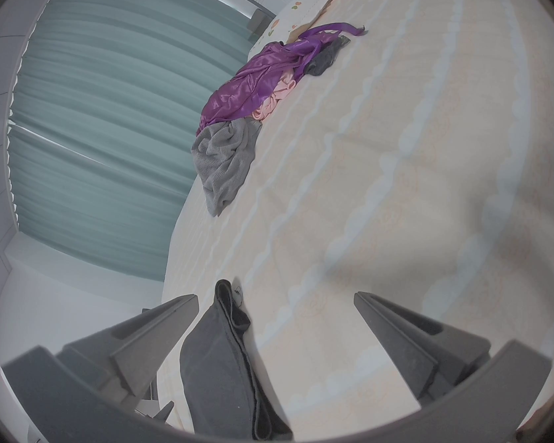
Seen from the camera, the surface at column 296, row 164 lies at a depth of 20.7 centimeters.
Between the surface at column 205, row 177 and the surface at column 376, row 101, the one that lies farther from the camera is the surface at column 205, row 177.
Of the surface at column 409, row 197 and the surface at column 130, row 296, the more remote from the camera is the surface at column 130, row 296.
The distance between the lens and the surface at column 319, row 230 is 15.2 centimeters.
The photo places the surface at column 170, row 214 at a depth of 167.3 centimeters.
